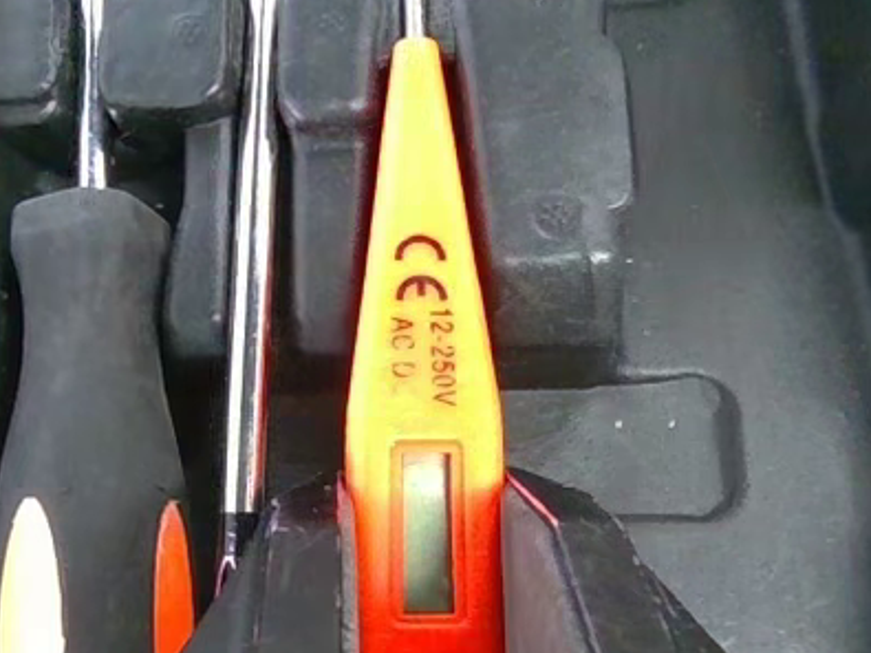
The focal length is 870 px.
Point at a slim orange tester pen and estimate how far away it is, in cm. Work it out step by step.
Pixel: (406, 345)
Edge pixels: (349, 499), (499, 496)
Size in pixels = sqrt((499 - 349)^2 + (499 - 496)^2) = 150 px
Actual size ≈ 1.6 cm
Depth = focal length * actual size / size in pixels = 870 * 1.6 / 150 = 9.3 cm
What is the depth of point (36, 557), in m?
0.093
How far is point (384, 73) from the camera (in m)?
0.104
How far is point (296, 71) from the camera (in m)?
0.104
